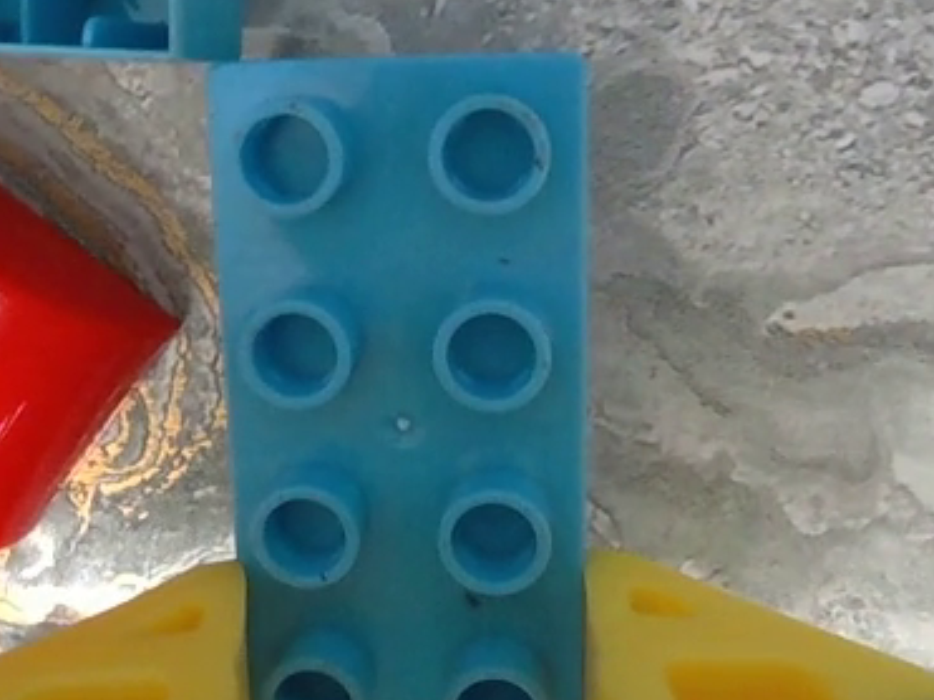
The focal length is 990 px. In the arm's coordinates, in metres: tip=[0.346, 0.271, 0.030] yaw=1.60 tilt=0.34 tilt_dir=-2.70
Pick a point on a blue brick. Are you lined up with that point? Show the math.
Blue brick: pixel (401, 366)
Spot straight below the gripper: (414, 612)
Offset right in the image ≈ 0.001 m
Offset up in the image ≈ 0.027 m
Image right, in the arm's axes = (cos(yaw), sin(yaw)) = (cos(1.60), sin(1.60)) = (-0.029, 1.000)
Image up, in the arm's axes = (-sin(yaw), cos(yaw)) = (-1.000, -0.029)
Move = offset right · image right + offset up · image up = 0.001 · (-0.029, 1.000) + 0.027 · (-1.000, -0.029) = (-0.027, 0.000) m
Goal = tip + move = (0.346, 0.271) + (-0.027, 0.000) = (0.319, 0.271) m
Distance to move = √((-0.027)² + 0.000²) = 0.027 m
Lined up (within 0.02 m)? 0.027 ≥ 0.02, so no
